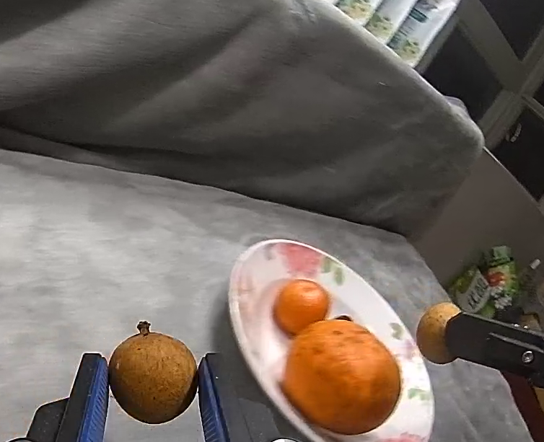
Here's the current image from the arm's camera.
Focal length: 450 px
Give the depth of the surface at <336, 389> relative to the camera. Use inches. 8.4in.
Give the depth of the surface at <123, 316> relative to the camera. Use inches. 8.9in.
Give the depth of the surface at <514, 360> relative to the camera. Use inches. 6.3in.
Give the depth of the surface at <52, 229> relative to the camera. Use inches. 9.4in.
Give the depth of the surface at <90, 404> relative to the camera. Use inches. 3.5in.
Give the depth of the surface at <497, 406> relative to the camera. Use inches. 16.7in.
